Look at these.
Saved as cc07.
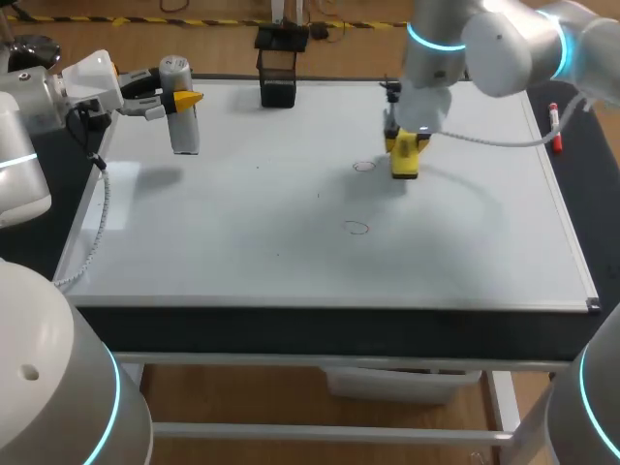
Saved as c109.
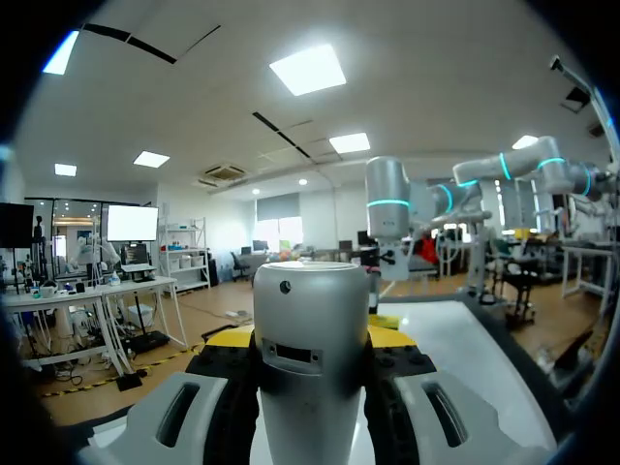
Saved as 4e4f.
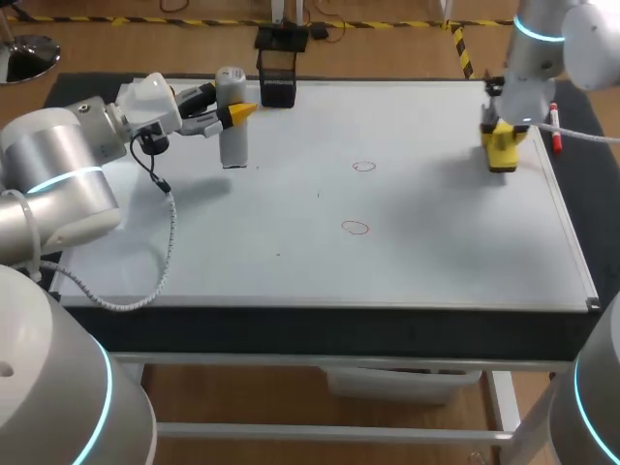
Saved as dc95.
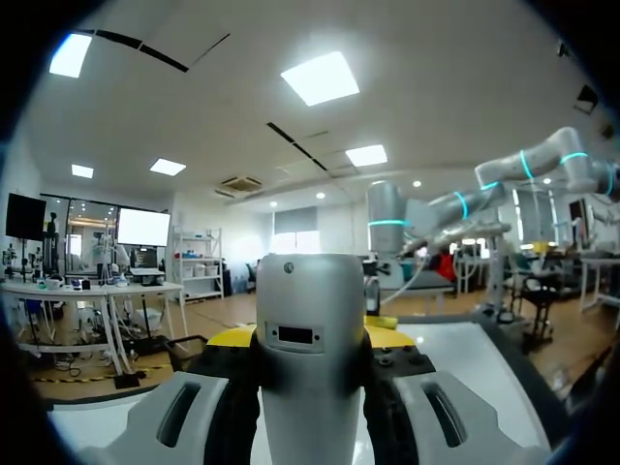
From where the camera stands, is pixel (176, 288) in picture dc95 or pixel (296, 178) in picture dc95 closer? pixel (176, 288) in picture dc95
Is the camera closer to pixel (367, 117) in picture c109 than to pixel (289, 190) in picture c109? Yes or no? Yes.
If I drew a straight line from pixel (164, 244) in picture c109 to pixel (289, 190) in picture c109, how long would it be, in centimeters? 362
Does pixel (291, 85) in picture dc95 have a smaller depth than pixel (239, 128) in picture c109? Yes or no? Yes.
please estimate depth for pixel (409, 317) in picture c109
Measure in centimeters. 57
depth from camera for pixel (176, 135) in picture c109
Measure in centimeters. 217
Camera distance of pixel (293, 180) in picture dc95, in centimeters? 431
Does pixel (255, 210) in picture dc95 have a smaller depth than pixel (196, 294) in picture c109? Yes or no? No.
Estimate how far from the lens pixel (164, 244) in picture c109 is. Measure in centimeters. 374
